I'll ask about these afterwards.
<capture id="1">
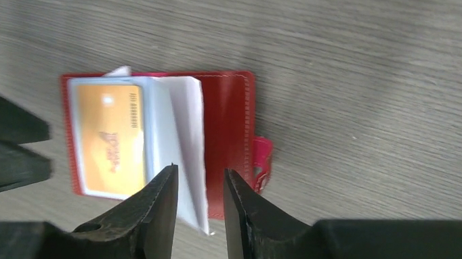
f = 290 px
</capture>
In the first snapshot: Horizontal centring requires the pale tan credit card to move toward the right.
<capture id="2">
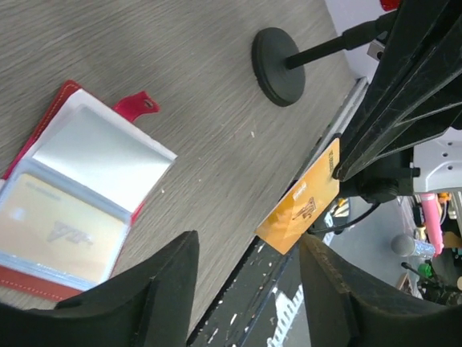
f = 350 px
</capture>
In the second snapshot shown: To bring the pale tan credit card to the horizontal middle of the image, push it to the right.
